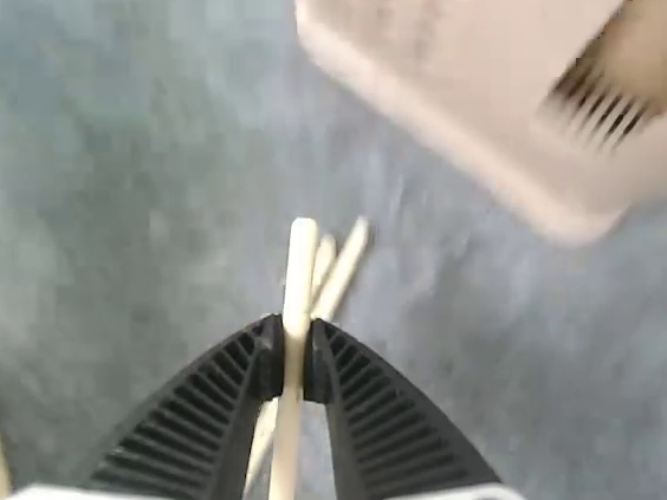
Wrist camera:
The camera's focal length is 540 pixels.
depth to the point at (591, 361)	199 millimeters
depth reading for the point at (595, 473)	194 millimeters
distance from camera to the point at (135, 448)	86 millimeters
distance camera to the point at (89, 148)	214 millimeters
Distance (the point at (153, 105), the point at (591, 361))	194 millimeters
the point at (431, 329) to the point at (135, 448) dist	134 millimeters
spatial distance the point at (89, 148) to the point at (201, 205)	52 millimeters
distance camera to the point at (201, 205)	210 millimeters
